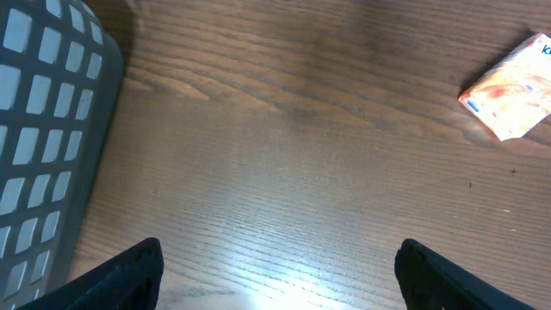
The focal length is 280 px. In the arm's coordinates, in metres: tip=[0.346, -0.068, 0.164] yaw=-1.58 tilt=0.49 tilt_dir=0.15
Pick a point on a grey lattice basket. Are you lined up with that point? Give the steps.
Grey lattice basket: pixel (60, 54)
Spot straight below the gripper: (291, 195)
Offset right in the picture ≈ -0.164 m
Offset up in the picture ≈ 0.107 m
Picture right, in the arm's axes = (cos(yaw), sin(yaw)) = (cos(-1.58), sin(-1.58)) = (-0.009, -1.000)
Picture up, in the arm's axes = (-sin(yaw), cos(yaw)) = (1.000, -0.009)
Move = offset right × picture right + offset up × picture up = -0.164 × (-0.009, -1.000) + 0.107 × (1.000, -0.009) = (0.108, 0.163) m
Target = tip + move = (0.346, -0.068) + (0.108, 0.163) = (0.454, 0.095) m
Length of the move = √(0.108² + 0.163²) = 0.196 m
Lined up (within 0.02 m)? 0.196 ≥ 0.02, so no
